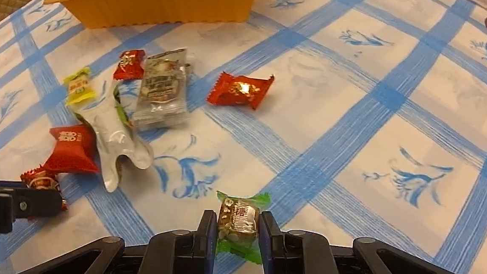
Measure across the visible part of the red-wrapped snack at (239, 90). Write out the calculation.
Physical span ~ 2.4 cm
Edges: (239, 104), (241, 75)
Apparent span = sqrt((241 - 239)**2 + (104 - 75)**2) = 29 px
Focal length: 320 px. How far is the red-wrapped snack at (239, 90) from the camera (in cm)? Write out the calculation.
Depth = focal length * physical span / apparent span = 320 * 2.4 / 29 = 26.5 cm
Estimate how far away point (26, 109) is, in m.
0.292
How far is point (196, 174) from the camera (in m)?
0.223
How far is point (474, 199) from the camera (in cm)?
18.2
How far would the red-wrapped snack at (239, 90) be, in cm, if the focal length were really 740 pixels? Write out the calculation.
Depth = focal length * physical span / apparent span = 740 * 2.4 / 29 = 61.2 cm
